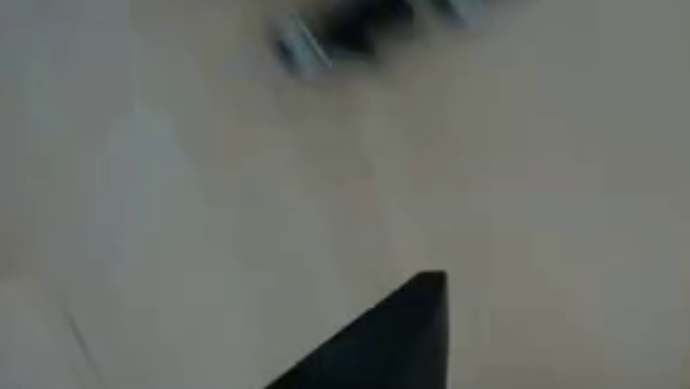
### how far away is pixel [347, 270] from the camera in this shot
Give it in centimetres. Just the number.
20.7

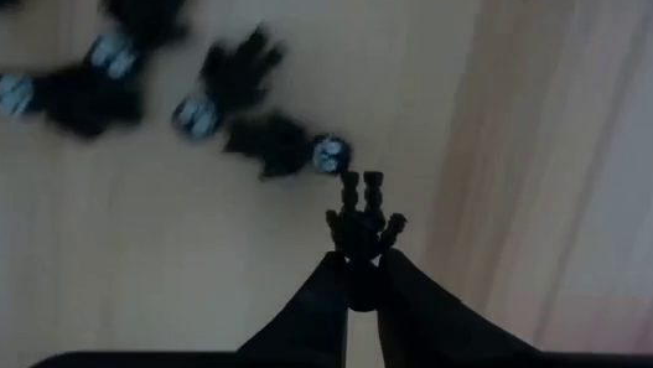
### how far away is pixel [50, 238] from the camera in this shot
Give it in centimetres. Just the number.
11.5

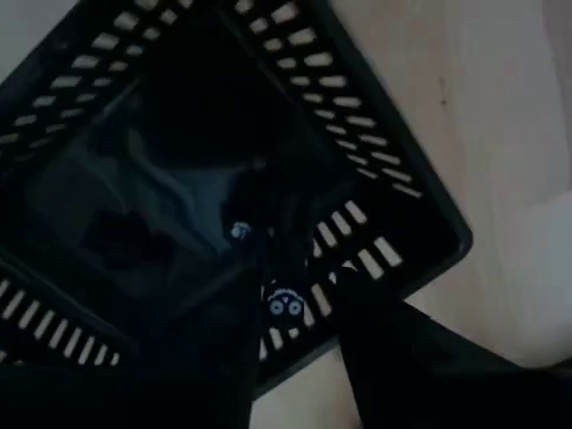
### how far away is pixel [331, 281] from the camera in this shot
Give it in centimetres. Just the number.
12.9

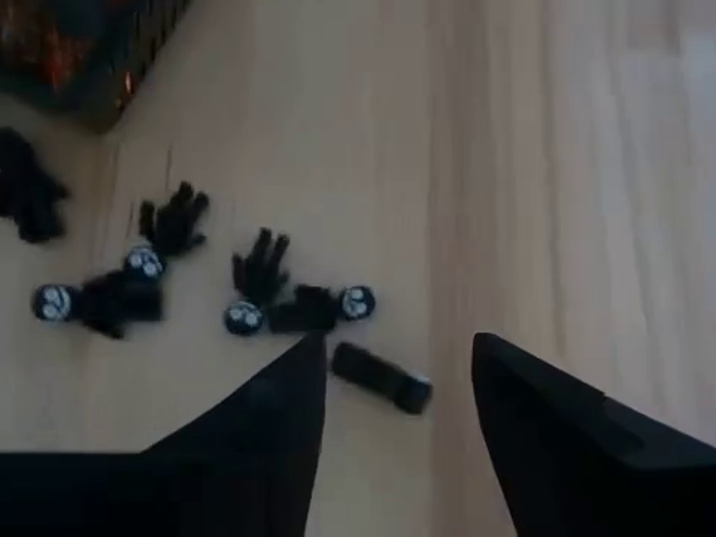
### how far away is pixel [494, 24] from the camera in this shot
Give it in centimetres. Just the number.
19.6

